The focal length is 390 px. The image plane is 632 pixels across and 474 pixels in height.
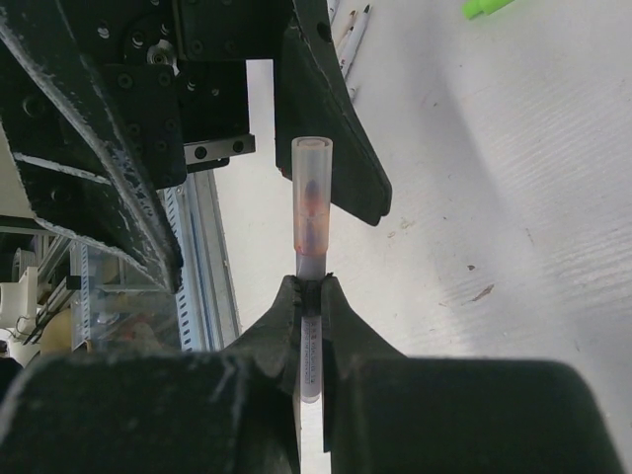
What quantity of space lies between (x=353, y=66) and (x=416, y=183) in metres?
0.119

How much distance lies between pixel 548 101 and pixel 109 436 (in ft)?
0.802

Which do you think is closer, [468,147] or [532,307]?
[532,307]

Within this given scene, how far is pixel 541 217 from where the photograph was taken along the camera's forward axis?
0.668 feet

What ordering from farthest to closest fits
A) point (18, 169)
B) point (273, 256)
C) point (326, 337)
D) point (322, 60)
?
point (273, 256) → point (322, 60) → point (18, 169) → point (326, 337)

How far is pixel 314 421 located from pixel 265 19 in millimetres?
273

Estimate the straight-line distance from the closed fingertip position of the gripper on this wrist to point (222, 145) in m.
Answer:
0.085

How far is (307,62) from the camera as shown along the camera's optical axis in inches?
5.96

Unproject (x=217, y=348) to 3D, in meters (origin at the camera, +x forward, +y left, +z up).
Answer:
(0.407, 0.106, -0.115)

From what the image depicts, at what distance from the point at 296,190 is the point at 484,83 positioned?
0.568 feet

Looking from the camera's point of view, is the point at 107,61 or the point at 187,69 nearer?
the point at 107,61

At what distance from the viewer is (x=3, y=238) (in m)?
2.493

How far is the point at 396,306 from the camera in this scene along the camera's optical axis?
260 millimetres

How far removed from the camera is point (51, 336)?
82.7 centimetres

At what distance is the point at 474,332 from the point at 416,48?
0.195 m

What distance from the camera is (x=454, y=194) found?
0.239 meters

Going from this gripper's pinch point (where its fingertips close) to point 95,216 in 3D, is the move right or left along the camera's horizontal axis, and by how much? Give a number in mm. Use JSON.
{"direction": "left", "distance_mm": 75}

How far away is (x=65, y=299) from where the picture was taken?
0.790 m

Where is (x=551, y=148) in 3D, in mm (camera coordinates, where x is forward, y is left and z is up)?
(204, -125, 49)

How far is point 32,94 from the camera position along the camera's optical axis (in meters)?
0.123

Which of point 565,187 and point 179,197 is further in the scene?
point 179,197

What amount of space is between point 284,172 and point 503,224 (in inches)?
5.01

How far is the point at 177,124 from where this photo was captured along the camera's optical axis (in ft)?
0.522

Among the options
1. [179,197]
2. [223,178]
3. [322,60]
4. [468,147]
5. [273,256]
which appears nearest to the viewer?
[322,60]

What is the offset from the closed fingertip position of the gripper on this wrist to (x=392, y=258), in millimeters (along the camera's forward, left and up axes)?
(116, -53, 5)

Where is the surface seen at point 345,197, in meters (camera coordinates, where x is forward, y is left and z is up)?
(0.155, -0.011, 0.017)

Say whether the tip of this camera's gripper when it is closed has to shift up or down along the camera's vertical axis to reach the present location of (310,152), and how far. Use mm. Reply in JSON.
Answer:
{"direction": "up", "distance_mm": 44}
